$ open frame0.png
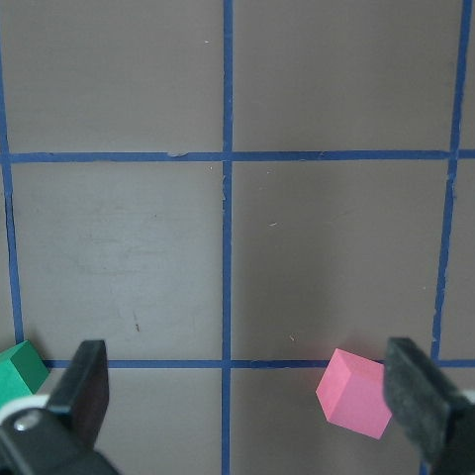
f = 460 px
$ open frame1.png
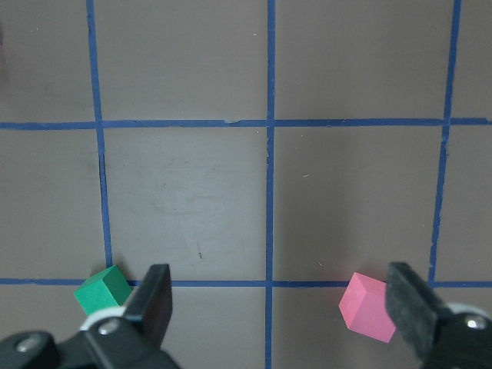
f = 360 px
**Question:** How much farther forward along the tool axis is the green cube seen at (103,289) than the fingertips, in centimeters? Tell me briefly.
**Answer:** 29.1 centimeters or so.

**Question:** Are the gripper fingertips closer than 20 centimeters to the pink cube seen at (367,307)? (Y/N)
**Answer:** N

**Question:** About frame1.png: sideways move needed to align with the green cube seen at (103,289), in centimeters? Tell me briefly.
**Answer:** Looks like 21.8 centimeters left.

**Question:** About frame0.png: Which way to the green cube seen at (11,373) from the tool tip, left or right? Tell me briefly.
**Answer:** That's left.

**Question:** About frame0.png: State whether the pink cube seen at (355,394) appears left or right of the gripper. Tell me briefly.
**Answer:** right

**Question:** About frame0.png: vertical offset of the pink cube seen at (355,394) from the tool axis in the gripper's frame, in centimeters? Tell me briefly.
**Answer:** Looks like 18.2 centimeters down.

